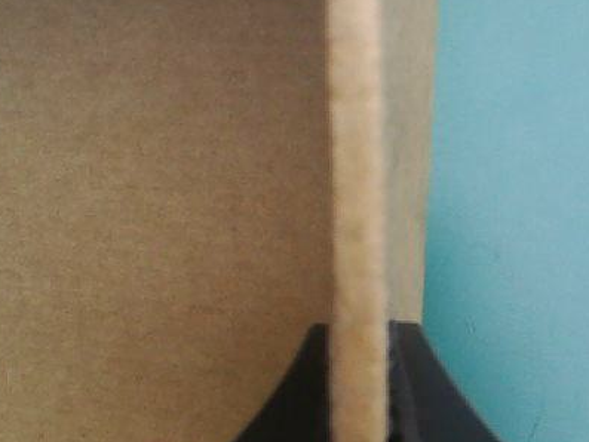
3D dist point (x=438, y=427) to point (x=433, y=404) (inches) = 0.2
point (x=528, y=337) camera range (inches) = 14.1
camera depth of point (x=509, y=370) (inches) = 14.1
